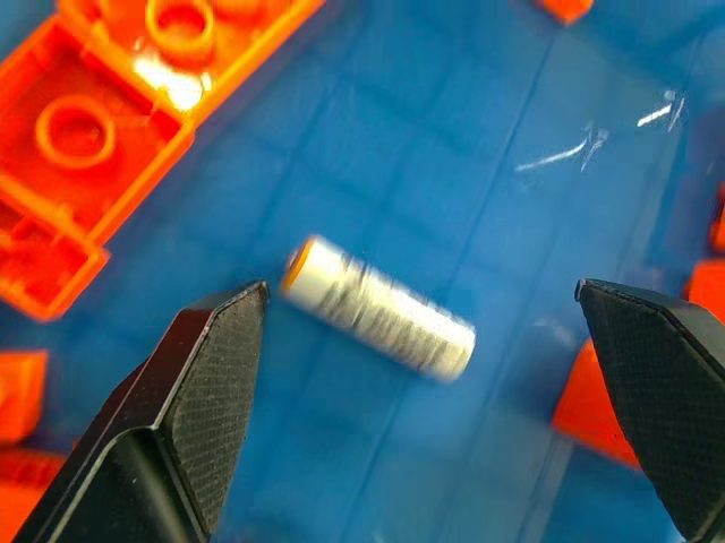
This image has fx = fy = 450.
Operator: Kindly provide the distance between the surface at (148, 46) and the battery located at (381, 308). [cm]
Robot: 7.4 cm
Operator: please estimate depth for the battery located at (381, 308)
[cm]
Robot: 10.5 cm
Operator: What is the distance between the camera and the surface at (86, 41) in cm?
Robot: 8.2 cm
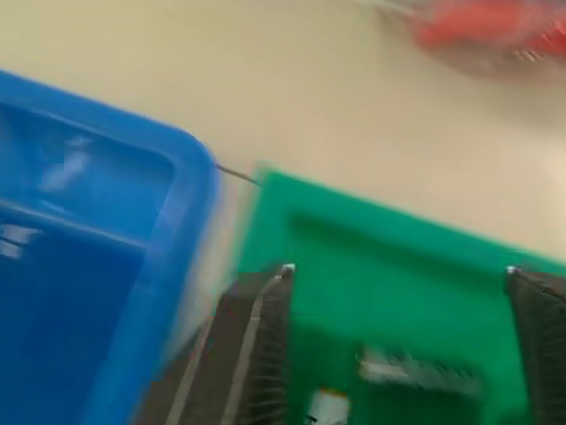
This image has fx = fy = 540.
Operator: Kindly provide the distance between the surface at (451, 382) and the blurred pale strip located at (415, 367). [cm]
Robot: 1.6 cm
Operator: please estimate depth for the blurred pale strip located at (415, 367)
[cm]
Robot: 18.8 cm
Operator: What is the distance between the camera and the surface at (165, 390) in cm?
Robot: 6.4 cm
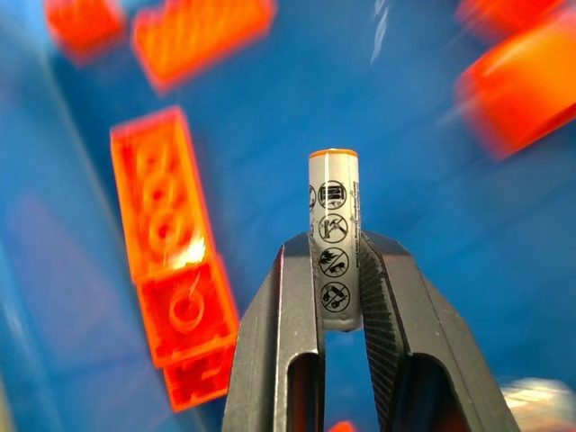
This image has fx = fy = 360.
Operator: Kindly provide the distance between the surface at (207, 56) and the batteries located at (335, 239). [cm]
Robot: 11.6 cm
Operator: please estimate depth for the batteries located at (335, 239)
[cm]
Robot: 9.5 cm
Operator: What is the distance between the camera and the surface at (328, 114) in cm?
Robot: 15.0 cm
